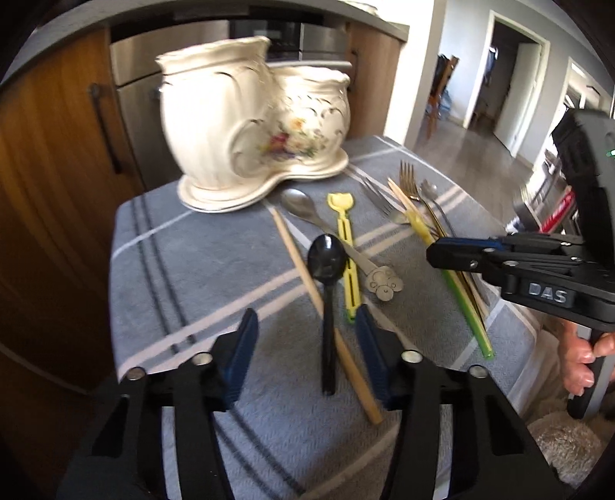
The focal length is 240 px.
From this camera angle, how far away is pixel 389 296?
165 mm

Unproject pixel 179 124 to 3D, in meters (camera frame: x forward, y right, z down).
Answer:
(0.129, -0.089, -0.090)

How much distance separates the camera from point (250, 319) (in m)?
0.10

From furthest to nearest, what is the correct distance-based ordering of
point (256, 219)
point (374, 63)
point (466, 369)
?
point (374, 63) → point (256, 219) → point (466, 369)

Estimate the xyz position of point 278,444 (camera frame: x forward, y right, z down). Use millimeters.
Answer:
(100, -16, 106)

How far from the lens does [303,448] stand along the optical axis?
100mm

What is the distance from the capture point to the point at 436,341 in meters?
0.14

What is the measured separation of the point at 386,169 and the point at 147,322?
0.31m

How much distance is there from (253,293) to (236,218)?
80 mm

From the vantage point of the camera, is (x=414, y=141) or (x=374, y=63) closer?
(x=374, y=63)

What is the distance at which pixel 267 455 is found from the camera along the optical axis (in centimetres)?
9.5

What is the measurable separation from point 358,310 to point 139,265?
18.0 cm

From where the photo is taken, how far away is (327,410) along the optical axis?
0.379ft

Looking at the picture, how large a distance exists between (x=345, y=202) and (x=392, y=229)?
53 millimetres

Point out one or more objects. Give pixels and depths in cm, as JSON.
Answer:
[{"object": "black spoon", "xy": [327, 269], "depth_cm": 17.1}, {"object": "chopstick", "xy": [308, 277], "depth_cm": 17.4}]

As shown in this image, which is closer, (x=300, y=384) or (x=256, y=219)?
(x=300, y=384)

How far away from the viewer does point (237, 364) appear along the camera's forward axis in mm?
78

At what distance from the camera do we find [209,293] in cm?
16.0
